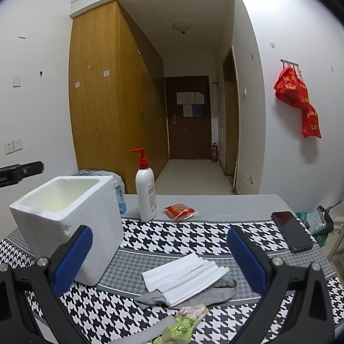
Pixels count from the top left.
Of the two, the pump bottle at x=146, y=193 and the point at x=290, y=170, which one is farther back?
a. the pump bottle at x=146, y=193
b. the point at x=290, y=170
b.
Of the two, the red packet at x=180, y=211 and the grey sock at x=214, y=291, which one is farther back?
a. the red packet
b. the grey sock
a.
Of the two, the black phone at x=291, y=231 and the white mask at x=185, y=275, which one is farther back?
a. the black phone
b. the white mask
a.
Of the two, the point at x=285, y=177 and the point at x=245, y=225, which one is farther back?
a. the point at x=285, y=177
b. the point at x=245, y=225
a.
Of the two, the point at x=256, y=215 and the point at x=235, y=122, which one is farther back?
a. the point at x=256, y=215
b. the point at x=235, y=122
b.
